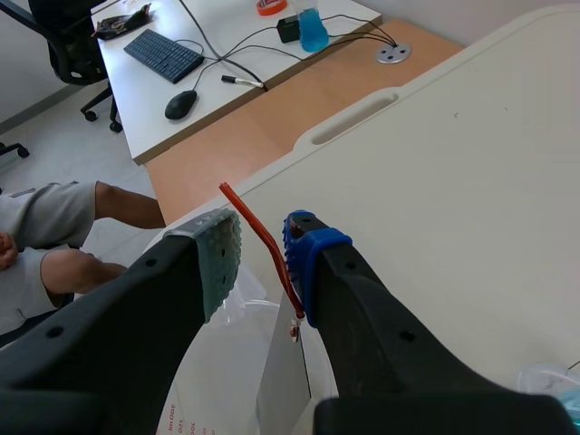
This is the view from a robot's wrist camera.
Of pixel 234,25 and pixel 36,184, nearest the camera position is pixel 234,25.
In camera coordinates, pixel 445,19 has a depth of 71.8 centimeters.
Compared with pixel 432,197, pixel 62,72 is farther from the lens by 170.1 centimeters.
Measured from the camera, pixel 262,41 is 92.4 centimeters away.
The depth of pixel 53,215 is 106.2 centimeters.
